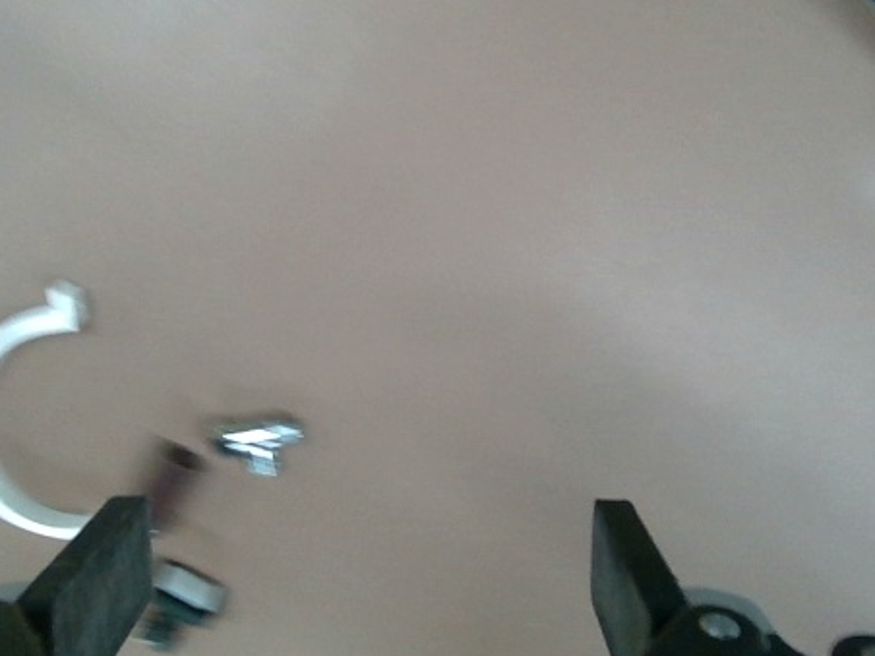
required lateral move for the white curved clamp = left
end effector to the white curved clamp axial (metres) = 0.348
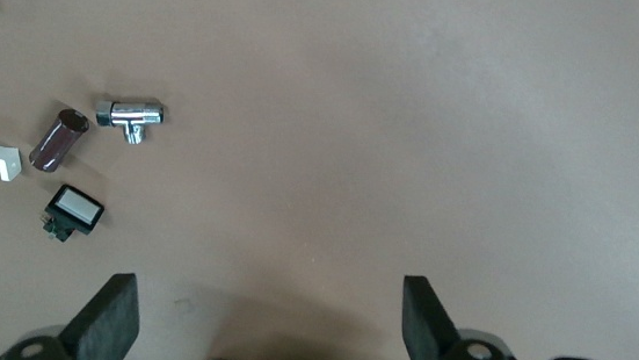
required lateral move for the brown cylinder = left
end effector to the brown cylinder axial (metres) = 0.256
